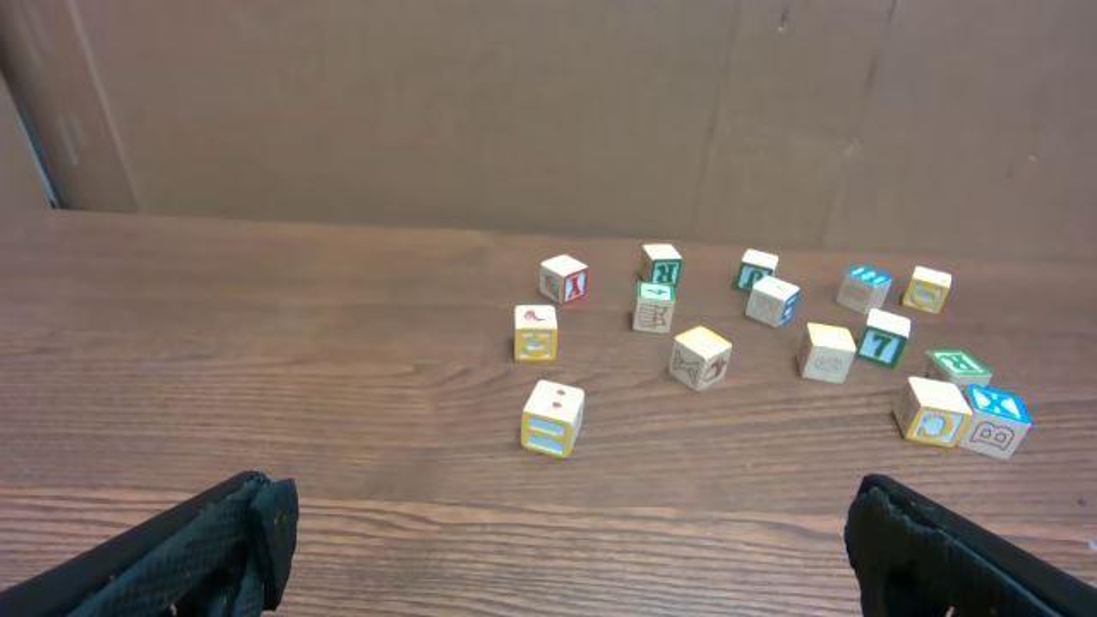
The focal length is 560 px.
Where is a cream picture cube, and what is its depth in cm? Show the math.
Pixel: (828, 348)
Edges: (822, 379), (831, 327)
Size in pixels = √((831 − 822)² + (379 − 327)²) = 53 px
Real size ≈ 3.9 cm
Distance = focal length × real size / size in pixels = 560 × 3.9 / 53 = 41.2 cm
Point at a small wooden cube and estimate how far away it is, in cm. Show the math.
Pixel: (703, 350)
Edges: (693, 387), (707, 329)
Size in pixels = √((707 − 693)² + (387 − 329)²) = 60 px
Real size ≈ 4.3 cm
Distance = focal length × real size / size in pixels = 560 × 4.3 / 60 = 40.1 cm
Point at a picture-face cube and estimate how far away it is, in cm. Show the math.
Pixel: (554, 405)
Edges: (543, 453), (560, 385)
Size in pixels = √((560 − 543)² + (453 − 385)²) = 70 px
Real size ≈ 4.1 cm
Distance = focal length × real size / size in pixels = 560 × 4.1 / 70 = 32.8 cm
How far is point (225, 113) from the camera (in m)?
0.58
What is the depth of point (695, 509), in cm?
30.4
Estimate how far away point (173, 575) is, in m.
0.07
